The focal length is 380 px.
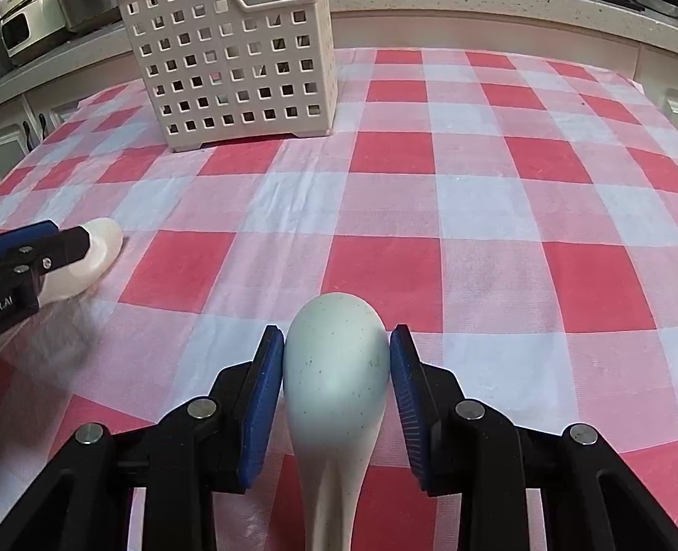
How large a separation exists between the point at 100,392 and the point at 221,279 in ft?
0.285

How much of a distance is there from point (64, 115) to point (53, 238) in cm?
66.3

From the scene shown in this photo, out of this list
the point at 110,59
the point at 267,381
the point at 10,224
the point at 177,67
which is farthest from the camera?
the point at 110,59

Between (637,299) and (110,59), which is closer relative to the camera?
(637,299)

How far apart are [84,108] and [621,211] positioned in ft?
2.238

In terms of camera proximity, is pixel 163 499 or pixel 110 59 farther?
pixel 110 59

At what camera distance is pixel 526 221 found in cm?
19.5

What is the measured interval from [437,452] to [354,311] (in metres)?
0.064

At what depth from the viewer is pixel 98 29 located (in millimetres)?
606

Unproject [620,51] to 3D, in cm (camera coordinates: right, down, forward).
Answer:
(40.1, -30.5, 35.5)

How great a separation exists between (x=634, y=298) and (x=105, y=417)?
261 millimetres

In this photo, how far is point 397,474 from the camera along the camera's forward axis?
0.121m

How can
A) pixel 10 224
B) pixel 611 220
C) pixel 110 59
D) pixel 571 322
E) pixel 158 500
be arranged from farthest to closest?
1. pixel 110 59
2. pixel 10 224
3. pixel 611 220
4. pixel 571 322
5. pixel 158 500

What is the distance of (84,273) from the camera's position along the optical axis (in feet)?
0.620

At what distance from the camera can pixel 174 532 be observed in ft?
0.155

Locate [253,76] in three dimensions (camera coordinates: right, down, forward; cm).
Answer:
(-6.1, -14.0, 23.9)

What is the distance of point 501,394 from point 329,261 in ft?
0.340

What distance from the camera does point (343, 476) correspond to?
106 millimetres

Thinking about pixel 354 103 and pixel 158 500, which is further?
pixel 354 103

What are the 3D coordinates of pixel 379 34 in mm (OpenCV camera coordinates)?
(54, -309, 418)

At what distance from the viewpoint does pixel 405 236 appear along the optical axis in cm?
19.8

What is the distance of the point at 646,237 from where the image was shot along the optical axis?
175 millimetres

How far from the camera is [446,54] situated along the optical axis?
0.402 m
